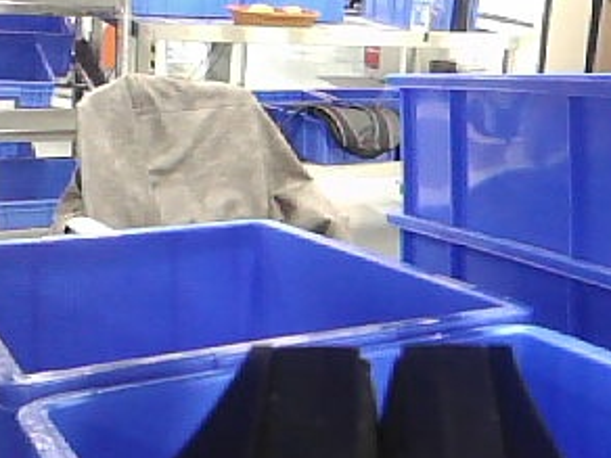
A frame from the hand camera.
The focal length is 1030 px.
The estimated depth of the spot at <400, 214> from the camera is 1.078 m.
The estimated depth of the spot at <300, 448> from the camera is 0.097 m.
The estimated depth of the spot at <526, 367> from the camera is 0.669 m.
The estimated depth of the spot at <515, 440> from the camera is 0.100 m.
The estimated depth of the spot at <264, 233> from the camera is 1.005 m.
The estimated depth of the spot at <499, 105> from the camera is 0.916 m.
The camera sees the spot at <153, 423> at a depth of 0.569 m.
Between the spot at <526, 367> and the spot at <153, 423>, the distance is 0.243 m.
